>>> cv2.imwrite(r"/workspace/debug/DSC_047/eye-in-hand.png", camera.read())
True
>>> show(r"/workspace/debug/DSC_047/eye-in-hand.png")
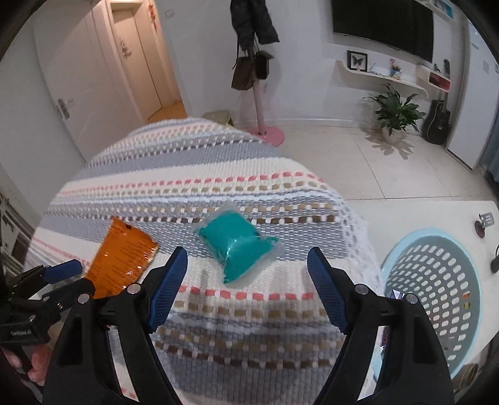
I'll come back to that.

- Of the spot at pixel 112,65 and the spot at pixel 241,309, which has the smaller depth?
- Looks like the spot at pixel 241,309.
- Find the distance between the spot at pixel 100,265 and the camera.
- I'd estimate 149 millimetres.
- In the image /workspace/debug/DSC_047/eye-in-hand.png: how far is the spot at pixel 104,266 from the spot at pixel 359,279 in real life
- It comes to 239 millimetres.
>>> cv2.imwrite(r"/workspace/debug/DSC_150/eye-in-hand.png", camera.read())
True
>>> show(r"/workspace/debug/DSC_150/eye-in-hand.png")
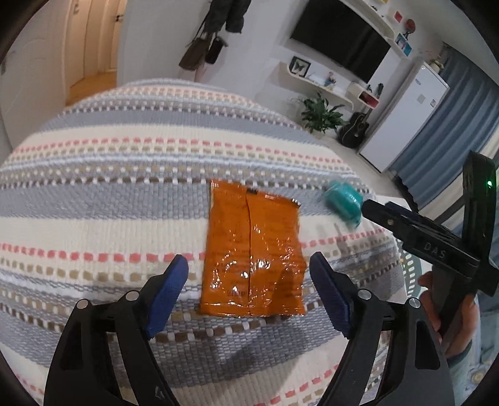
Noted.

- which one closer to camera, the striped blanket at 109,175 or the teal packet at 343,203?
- The striped blanket is the nearer one.
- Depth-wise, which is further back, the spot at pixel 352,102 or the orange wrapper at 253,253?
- The spot at pixel 352,102, by depth.
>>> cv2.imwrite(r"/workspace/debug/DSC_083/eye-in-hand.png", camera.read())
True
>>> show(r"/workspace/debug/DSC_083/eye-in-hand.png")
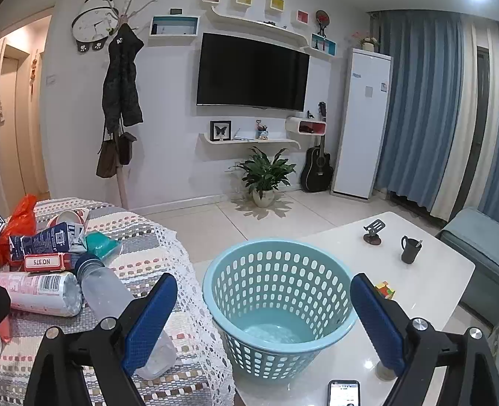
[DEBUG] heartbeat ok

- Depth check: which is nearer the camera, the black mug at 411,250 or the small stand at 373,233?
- The black mug is closer to the camera.
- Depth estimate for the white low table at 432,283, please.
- I'd say 647 millimetres.
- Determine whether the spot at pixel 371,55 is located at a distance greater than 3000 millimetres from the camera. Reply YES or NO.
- NO
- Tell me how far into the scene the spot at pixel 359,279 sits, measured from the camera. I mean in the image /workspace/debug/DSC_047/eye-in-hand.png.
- The camera is 130 millimetres from the spot at pixel 359,279.
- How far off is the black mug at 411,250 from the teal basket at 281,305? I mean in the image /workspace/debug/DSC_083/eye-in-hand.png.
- Looks like 637 millimetres.
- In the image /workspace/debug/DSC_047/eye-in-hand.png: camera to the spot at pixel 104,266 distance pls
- Around 148 millimetres.
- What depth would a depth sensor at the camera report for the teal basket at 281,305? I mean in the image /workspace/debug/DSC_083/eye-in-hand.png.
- Looks like 524 millimetres.
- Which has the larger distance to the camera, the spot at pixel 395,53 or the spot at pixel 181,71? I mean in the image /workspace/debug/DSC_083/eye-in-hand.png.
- The spot at pixel 395,53 is farther.
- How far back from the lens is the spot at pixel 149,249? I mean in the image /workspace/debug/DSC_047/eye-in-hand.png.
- The spot at pixel 149,249 sits about 162 millimetres away.
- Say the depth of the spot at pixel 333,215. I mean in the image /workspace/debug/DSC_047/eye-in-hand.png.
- 165 millimetres.
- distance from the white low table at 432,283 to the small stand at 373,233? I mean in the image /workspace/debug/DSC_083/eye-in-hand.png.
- I'd say 362 millimetres.
